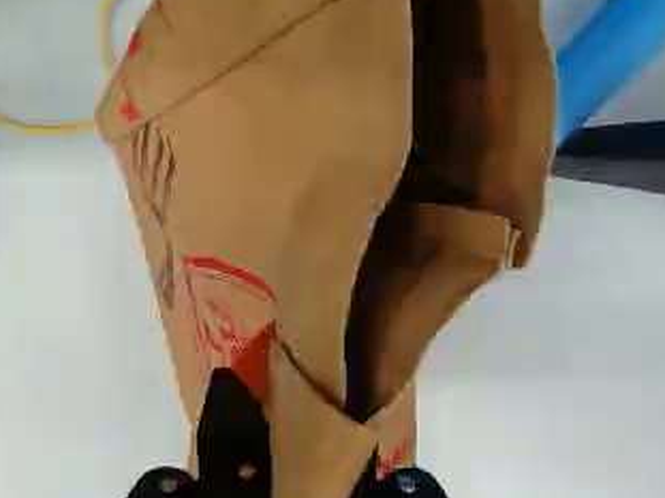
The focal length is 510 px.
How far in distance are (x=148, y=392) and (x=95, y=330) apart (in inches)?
3.90

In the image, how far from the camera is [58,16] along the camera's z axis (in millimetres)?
510

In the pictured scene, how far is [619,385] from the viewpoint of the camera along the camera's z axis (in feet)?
2.122

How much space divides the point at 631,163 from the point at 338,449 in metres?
0.366

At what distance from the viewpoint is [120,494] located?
2.025ft

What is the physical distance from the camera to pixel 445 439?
64.2 centimetres

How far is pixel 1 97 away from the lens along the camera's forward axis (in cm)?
51.8

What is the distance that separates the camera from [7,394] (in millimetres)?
580

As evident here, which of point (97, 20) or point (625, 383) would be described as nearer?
point (97, 20)

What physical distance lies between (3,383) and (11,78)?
1.167 feet

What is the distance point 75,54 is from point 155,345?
1.085 feet

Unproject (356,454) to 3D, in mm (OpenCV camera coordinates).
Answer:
(5, 44, 107)

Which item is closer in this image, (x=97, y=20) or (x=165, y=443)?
(x=97, y=20)

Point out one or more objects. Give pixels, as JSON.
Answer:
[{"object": "brown paper bag", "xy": [276, 144]}]

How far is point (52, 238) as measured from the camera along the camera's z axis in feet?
1.809

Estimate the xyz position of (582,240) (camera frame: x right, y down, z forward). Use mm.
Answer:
(282, -8, 612)

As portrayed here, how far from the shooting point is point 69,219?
54.9 centimetres
